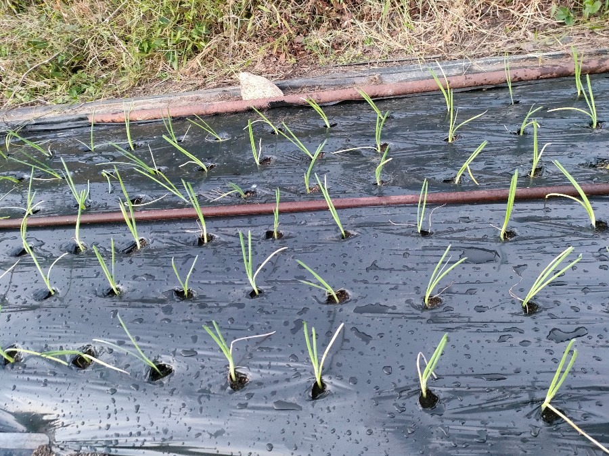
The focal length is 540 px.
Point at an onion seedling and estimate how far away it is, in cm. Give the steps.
Position in the image: (79, 203)
Edge pixels: (62, 157), (83, 251)
Size in the image = √((83 − 62)² + (251 − 157)²) = 96 px
True size ≈ 20.2 cm
Depth = focal length × true size / size in the image = 540 × 20.2 / 96 = 113.6 cm
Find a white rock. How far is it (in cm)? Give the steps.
Position in the image: (257, 87)
Edge pixels: (239, 81), (283, 94)
Size in the image = √((283 − 239)² + (94 − 81)²) = 46 px
True size ≈ 13.9 cm
Depth = focal length × true size / size in the image = 540 × 13.9 / 46 = 163.2 cm
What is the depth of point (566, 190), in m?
1.02
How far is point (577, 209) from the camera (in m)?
0.99
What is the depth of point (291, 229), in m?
1.06
